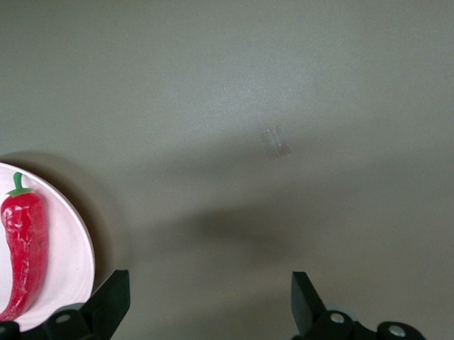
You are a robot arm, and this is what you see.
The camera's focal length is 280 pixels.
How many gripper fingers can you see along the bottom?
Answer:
Two gripper fingers are visible.
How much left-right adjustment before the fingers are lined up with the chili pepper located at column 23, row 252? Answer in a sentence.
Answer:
That's 18.4 cm to the left.
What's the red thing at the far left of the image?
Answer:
It's a red chili pepper with a green stem.
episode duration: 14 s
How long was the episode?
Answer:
The episode lasted 14 s.
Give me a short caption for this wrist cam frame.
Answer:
A plate with food on it sits at the left edge of a plain grey surface, with the gripper's dark fingers below.
